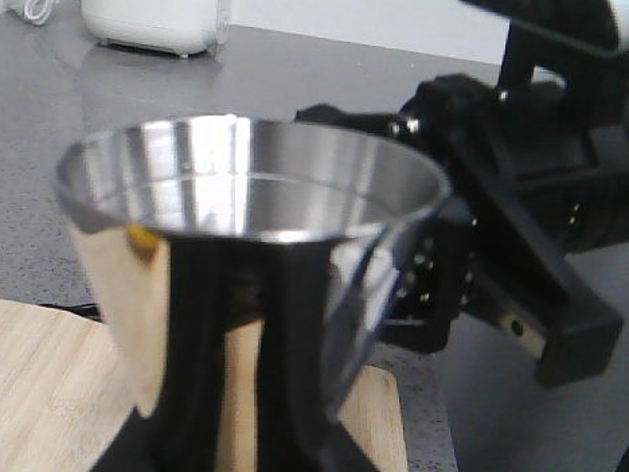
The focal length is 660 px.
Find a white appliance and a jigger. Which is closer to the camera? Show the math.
White appliance: pixel (161, 2), depth ≈ 91.5 cm
Jigger: pixel (246, 246), depth ≈ 6.6 cm
Compare the depths: 6.6 < 91.5
Answer: jigger
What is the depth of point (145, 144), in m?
0.109
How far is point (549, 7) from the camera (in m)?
0.188
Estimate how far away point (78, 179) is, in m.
0.095
